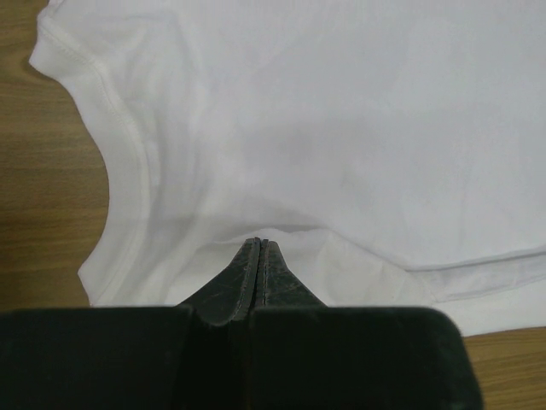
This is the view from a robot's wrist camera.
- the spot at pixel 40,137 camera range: 212 mm
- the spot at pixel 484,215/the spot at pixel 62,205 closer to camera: The spot at pixel 62,205
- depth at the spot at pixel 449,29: 234 mm
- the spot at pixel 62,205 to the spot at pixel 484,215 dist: 314 mm
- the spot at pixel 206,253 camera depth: 239 mm
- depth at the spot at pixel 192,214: 234 mm
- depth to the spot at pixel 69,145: 216 mm
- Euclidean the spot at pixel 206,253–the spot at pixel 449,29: 234 mm
